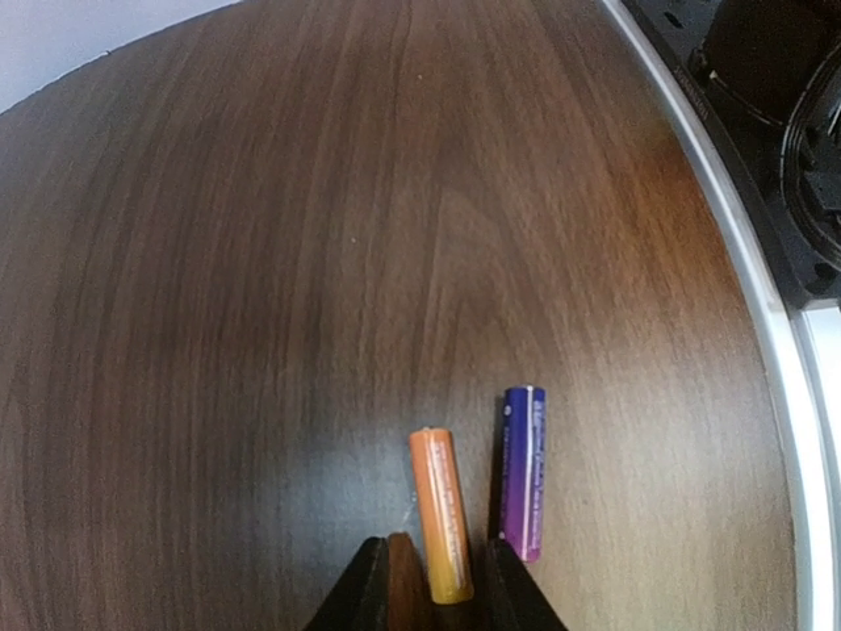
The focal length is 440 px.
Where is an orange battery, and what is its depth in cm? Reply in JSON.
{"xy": [440, 514], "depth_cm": 9.8}
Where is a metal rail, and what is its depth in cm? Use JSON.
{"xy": [737, 250], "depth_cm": 12.6}
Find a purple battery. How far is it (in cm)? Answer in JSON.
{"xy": [522, 469], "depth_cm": 10.1}
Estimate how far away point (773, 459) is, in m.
0.10
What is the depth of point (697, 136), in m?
0.14
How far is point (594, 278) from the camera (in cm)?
12.6
